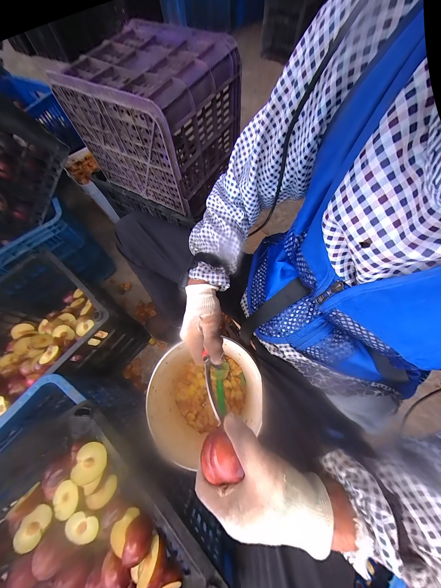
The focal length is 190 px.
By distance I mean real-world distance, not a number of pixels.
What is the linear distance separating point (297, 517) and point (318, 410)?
136 millimetres

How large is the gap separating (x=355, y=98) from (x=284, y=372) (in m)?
0.350

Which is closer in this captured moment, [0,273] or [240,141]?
[240,141]

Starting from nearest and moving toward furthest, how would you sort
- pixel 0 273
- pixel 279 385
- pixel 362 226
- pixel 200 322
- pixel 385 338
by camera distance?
pixel 362 226 < pixel 385 338 < pixel 200 322 < pixel 279 385 < pixel 0 273

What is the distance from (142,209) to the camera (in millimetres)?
726

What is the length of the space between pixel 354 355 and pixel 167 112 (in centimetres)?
54.9

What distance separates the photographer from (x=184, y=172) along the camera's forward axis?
505 mm

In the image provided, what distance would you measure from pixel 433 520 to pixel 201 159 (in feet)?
2.361

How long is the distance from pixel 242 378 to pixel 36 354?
0.608 m

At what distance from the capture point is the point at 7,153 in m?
0.496

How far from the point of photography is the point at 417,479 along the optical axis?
0.606 feet

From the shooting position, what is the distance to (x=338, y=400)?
312 millimetres

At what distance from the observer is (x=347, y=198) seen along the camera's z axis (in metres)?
0.127

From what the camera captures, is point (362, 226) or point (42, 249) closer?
point (362, 226)

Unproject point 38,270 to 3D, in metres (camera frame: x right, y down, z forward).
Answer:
(-0.560, -0.073, 0.594)

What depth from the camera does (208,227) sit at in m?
0.326

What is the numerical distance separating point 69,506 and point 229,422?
357mm

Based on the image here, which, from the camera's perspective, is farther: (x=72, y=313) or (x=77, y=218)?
(x=77, y=218)

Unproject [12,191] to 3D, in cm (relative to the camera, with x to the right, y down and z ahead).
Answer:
(-57.2, -28.2, 53.4)

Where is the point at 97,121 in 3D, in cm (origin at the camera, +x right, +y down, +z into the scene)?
(-29.8, -41.5, 46.7)

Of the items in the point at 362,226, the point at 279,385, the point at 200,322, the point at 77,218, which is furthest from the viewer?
the point at 77,218

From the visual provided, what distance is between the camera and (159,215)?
683mm

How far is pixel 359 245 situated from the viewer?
12.8 cm
